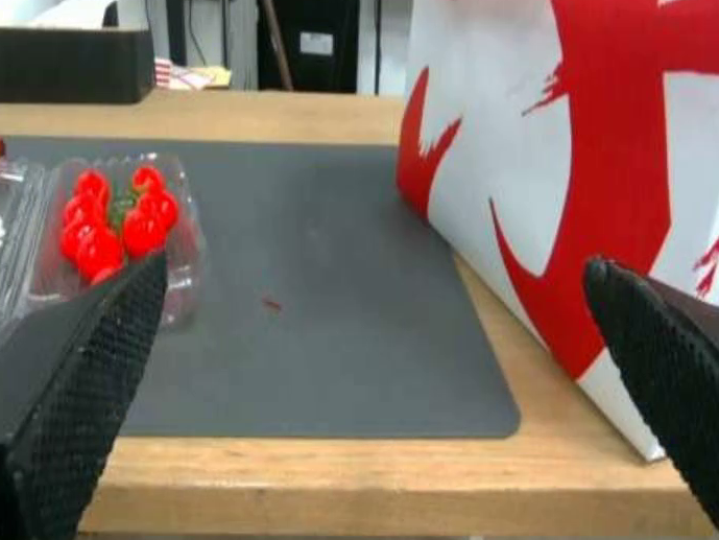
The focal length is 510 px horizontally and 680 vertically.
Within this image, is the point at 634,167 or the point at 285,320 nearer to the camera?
the point at 634,167

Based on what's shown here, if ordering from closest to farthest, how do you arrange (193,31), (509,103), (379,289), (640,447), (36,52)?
(640,447)
(509,103)
(379,289)
(36,52)
(193,31)

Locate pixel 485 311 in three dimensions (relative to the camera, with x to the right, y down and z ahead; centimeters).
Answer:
(8.4, 2.1, 34.4)

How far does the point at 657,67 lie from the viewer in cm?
21.4

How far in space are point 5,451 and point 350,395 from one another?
8.53 inches

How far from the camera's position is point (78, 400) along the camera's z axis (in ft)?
0.268

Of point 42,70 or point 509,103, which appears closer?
point 509,103

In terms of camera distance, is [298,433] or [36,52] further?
[36,52]

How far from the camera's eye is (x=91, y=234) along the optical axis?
1.090 feet

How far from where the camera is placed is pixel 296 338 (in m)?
0.312

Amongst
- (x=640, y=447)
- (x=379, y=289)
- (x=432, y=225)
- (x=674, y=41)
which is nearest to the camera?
(x=674, y=41)

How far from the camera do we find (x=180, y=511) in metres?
0.234

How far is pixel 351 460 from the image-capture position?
24.3 centimetres

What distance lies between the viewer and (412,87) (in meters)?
0.433

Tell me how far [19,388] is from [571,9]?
257 mm

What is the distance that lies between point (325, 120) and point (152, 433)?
0.517 meters

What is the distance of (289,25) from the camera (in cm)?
269.4

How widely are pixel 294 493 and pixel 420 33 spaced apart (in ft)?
0.953

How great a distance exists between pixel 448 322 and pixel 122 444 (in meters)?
0.199

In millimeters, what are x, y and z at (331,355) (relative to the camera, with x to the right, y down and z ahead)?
(-17, 38, 302)

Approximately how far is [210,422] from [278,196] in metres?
0.250

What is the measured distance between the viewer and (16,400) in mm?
72

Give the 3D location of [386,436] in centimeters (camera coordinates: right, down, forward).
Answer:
(1.3, 6.2, 25.5)
